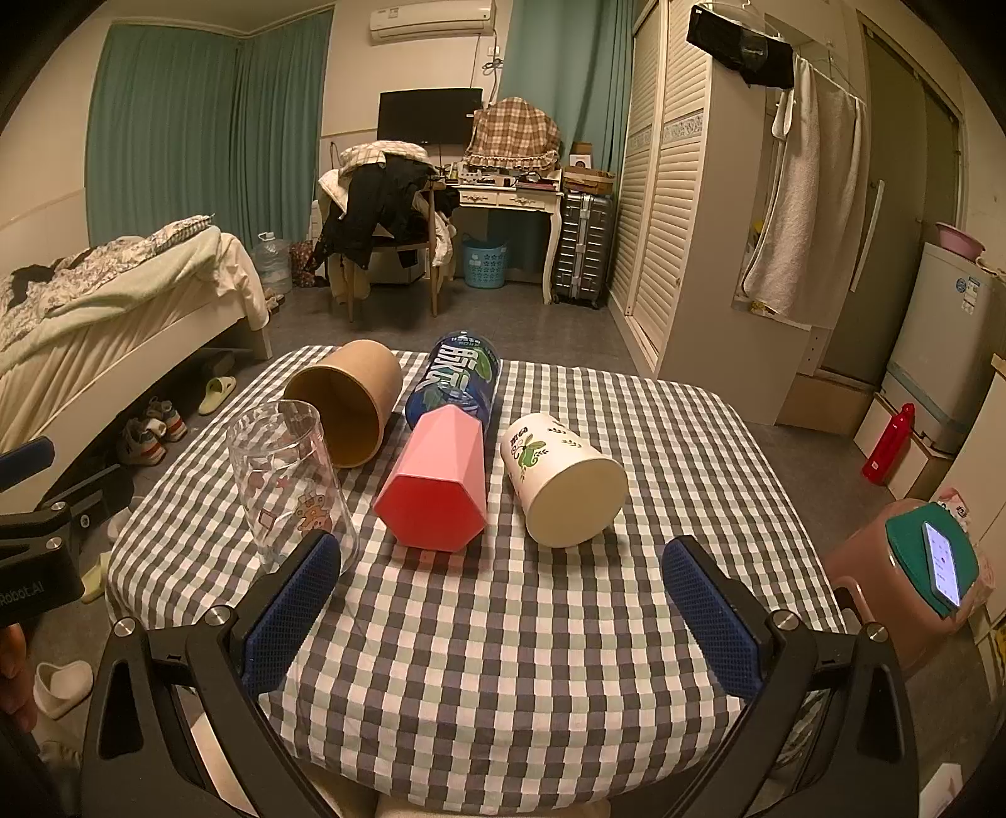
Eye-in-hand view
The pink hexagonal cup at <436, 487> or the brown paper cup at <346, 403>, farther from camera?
brown paper cup
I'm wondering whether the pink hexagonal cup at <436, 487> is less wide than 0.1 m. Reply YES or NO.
YES.
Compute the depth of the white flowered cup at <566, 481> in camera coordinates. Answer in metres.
0.222
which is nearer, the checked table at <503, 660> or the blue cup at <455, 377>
checked table
